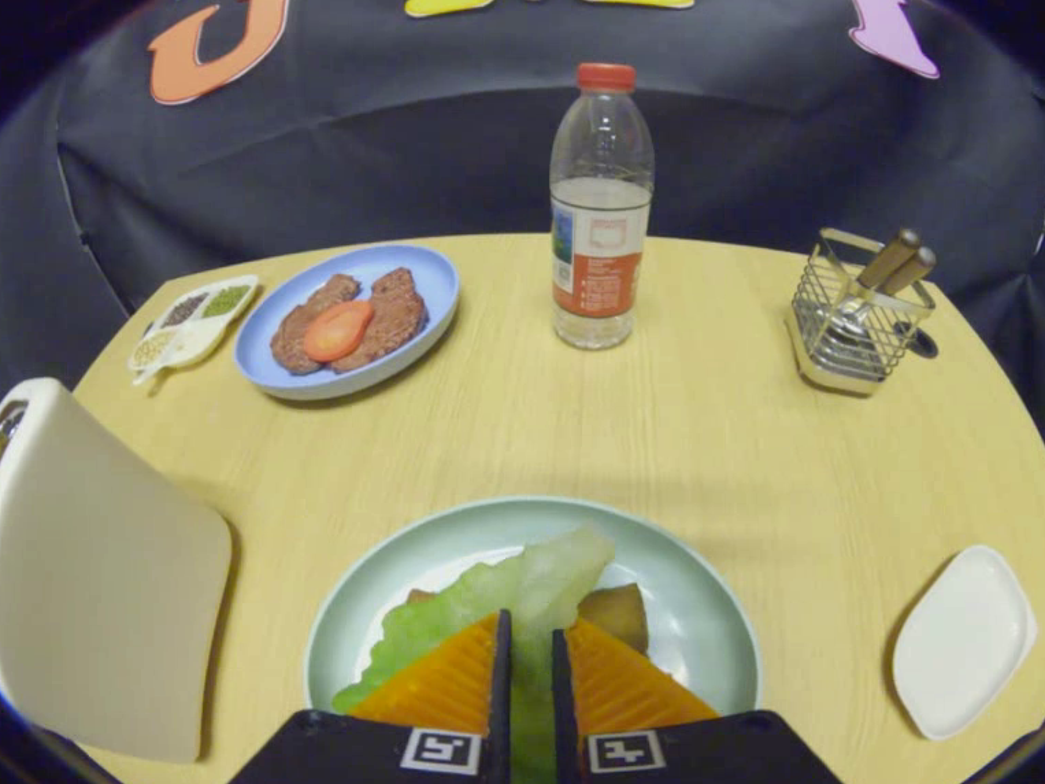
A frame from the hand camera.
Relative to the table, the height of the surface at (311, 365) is 17mm.
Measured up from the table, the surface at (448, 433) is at 0mm.
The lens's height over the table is 223mm.
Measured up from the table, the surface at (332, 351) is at 25mm.
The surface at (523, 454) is 0mm above the table.
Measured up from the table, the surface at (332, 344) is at 27mm.
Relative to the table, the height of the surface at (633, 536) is 26mm.
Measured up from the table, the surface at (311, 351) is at 25mm.
